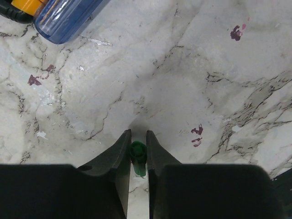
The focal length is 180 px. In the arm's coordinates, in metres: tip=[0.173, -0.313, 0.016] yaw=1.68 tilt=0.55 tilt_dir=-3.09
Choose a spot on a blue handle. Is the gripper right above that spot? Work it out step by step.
Blue handle: pixel (68, 15)
Where the gripper would land: (139, 134)
Offset right in the image ≈ -0.041 m
Offset up in the image ≈ 0.086 m
Image right, in the arm's axes = (cos(yaw), sin(yaw)) = (cos(1.68), sin(1.68)) = (-0.109, 0.994)
Image up, in the arm's axes = (-sin(yaw), cos(yaw)) = (-0.994, -0.109)
Move = offset right × image right + offset up × image up = -0.041 × (-0.109, 0.994) + 0.086 × (-0.994, -0.109) = (-0.081, -0.050) m
Goal = tip + move = (0.173, -0.313) + (-0.081, -0.050) = (0.092, -0.363) m
Length of the move = √((-0.081)² + (-0.050)²) = 0.095 m
Lined up (within 0.02 m)? 0.095 ≥ 0.02, so no
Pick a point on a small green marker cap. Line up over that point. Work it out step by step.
Small green marker cap: pixel (138, 153)
Where the gripper would land: (139, 134)
Offset right in the image ≈ -0.001 m
Offset up in the image ≈ -0.005 m
Image right, in the arm's axes = (cos(yaw), sin(yaw)) = (cos(1.68), sin(1.68)) = (-0.109, 0.994)
Image up, in the arm's axes = (-sin(yaw), cos(yaw)) = (-0.994, -0.109)
Move = offset right × image right + offset up × image up = -0.001 × (-0.109, 0.994) + (-0.005) × (-0.994, -0.109) = (0.005, 0.000) m
Goal = tip + move = (0.173, -0.313) + (0.005, 0.000) = (0.178, -0.313) m
Length of the move = √(0.005² + 0.000²) = 0.005 m
Lined up before the move (within 0.02 m)? 0.005 < 0.02, so yes
